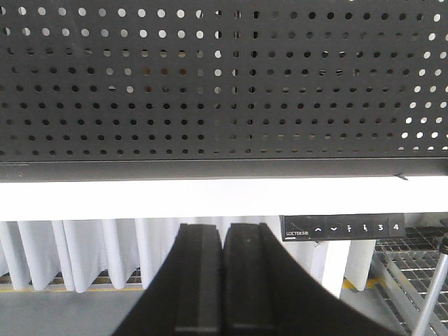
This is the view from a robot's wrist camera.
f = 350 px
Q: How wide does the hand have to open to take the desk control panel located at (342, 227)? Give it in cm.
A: Around 2.6cm, I'd say.
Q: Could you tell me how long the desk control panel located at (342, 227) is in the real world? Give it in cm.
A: I'd say 13.7cm.
